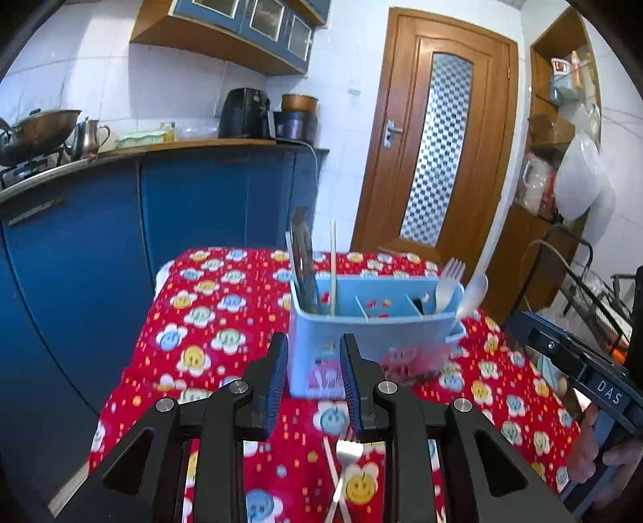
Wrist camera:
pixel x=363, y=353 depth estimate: 20.0 centimeters
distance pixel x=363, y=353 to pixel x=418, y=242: 147.4 centimeters
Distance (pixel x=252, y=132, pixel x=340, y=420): 120.4 centimeters
